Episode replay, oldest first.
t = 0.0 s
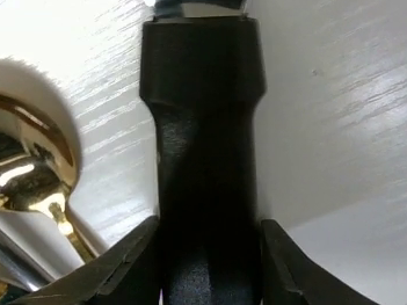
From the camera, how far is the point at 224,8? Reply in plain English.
11.3 centimetres.
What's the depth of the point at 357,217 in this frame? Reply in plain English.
Around 14.3 centimetres.
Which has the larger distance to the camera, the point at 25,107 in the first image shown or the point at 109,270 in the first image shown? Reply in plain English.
That would be the point at 25,107 in the first image shown.
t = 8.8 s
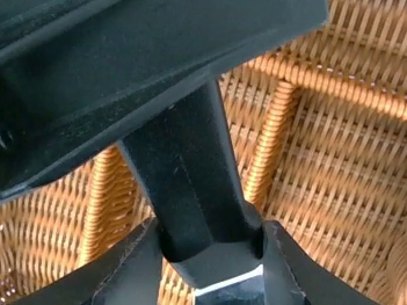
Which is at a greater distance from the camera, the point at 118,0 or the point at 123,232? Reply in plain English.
the point at 123,232
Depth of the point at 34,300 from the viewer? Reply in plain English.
Approximately 8.3 centimetres.
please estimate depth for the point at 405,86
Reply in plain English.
The point at 405,86 sits about 24.1 centimetres away.
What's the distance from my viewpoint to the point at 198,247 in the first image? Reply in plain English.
Maybe 12.9 centimetres.
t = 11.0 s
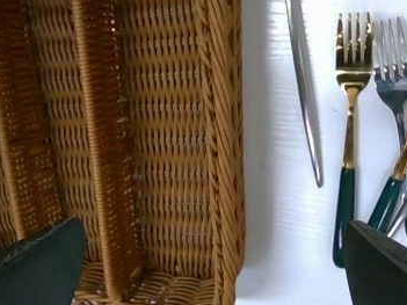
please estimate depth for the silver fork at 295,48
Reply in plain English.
32.4 centimetres.
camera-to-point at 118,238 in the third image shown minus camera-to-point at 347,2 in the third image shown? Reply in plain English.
It's 6.9 centimetres farther away.
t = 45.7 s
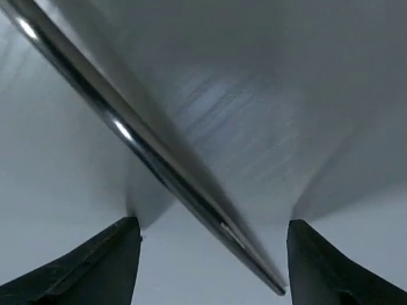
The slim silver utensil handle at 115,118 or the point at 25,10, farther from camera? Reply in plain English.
The slim silver utensil handle at 115,118, by depth.
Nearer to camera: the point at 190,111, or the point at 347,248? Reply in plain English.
Going with the point at 190,111.
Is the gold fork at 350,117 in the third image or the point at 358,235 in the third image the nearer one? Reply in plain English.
Looks like the point at 358,235 in the third image.
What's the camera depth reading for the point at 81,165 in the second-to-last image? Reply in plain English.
It's about 41.2 centimetres away.
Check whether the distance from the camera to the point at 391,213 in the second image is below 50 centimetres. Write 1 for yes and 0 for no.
1
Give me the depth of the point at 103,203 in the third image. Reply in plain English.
Maybe 35.2 centimetres.
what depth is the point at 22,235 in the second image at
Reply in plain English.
Maybe 36.2 centimetres.
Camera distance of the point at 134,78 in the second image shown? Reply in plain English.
9.7 centimetres or so.
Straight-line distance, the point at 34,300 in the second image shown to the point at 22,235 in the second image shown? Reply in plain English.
It's about 30.3 centimetres.
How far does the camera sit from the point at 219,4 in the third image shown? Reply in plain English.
27.5 centimetres from the camera.
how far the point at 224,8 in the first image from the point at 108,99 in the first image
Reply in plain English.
My estimate is 4.2 centimetres.
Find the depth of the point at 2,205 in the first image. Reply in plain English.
I'd say 13.2 centimetres.
